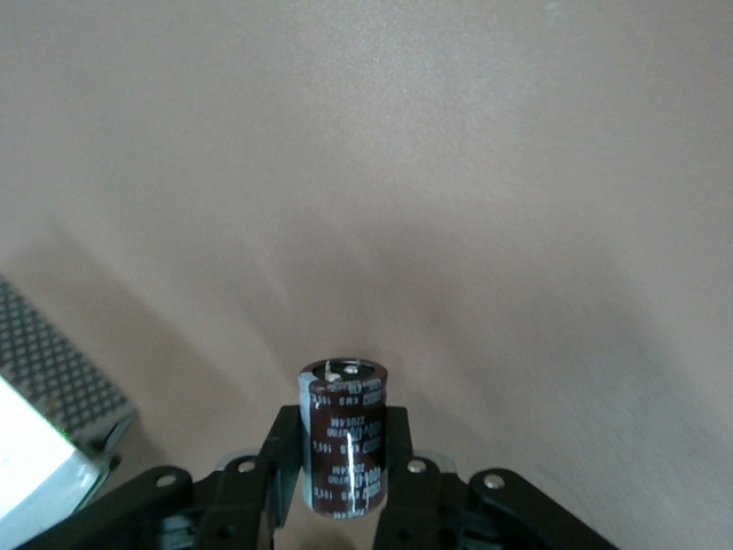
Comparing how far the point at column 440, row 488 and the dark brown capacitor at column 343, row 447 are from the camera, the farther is the dark brown capacitor at column 343, row 447.
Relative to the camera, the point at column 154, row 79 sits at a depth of 19 cm.
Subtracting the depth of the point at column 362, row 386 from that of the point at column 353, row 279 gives 4 cm.
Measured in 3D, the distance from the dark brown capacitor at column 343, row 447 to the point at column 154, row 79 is 17 cm.
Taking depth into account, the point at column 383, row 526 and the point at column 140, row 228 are 17 cm apart.
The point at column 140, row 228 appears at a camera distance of 20 cm.
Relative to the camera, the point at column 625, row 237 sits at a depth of 16 cm.
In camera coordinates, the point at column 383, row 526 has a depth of 9 cm.
